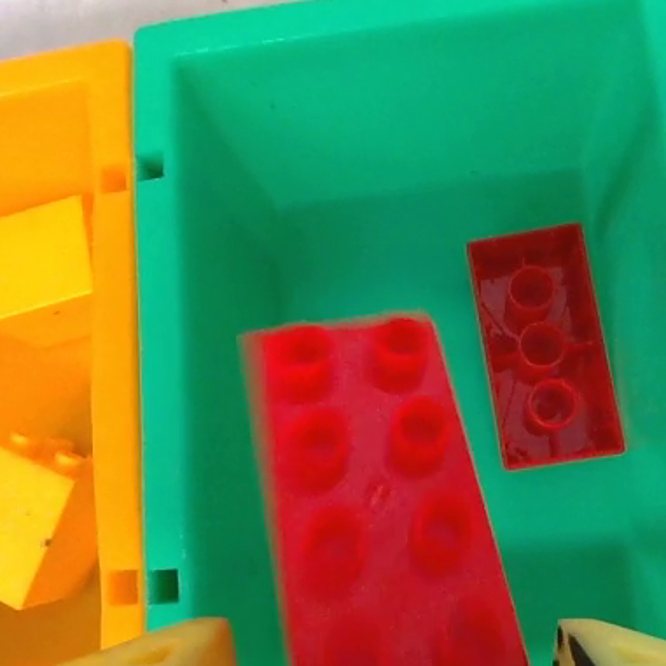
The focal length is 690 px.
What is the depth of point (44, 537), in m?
0.189
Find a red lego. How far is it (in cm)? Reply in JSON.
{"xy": [532, 277], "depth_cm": 18.9}
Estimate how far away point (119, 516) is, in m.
0.141
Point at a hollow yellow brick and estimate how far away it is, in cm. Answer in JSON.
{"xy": [30, 259], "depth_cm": 20.2}
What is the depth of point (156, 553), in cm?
13.7
